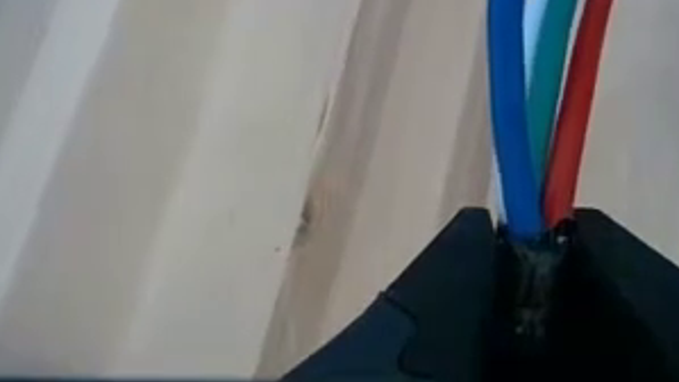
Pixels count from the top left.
3D distance between the spot at (584, 271) and the spot at (671, 123):
16.9 cm
3D distance between the spot at (478, 10) and the spot at (344, 123):
6.1 cm
3D distance between the spot at (316, 299) and the spot at (107, 285):
6.7 cm
